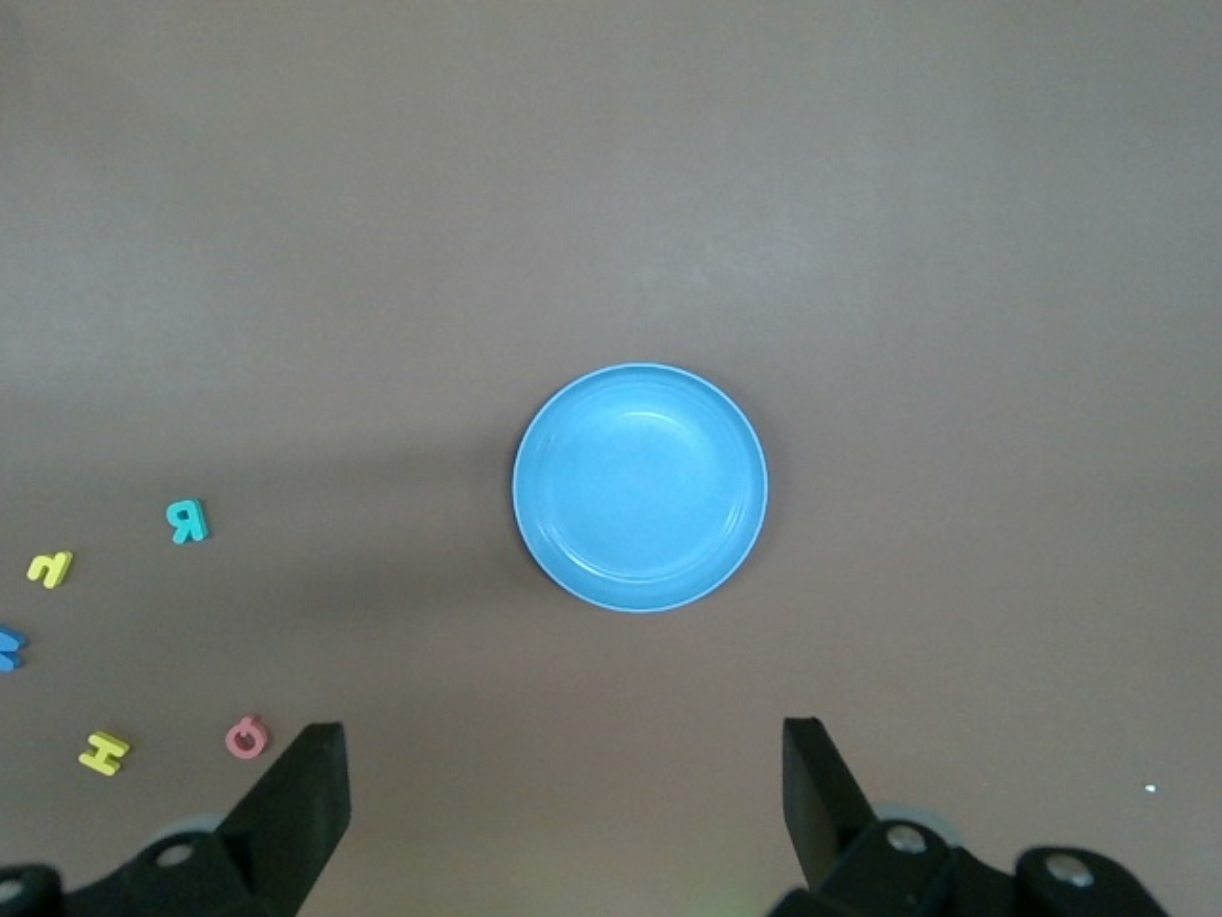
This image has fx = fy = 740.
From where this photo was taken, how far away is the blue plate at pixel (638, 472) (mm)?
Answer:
Depth: 590 mm.
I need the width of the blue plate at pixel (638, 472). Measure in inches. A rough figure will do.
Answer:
Around 8 in, I'd say.
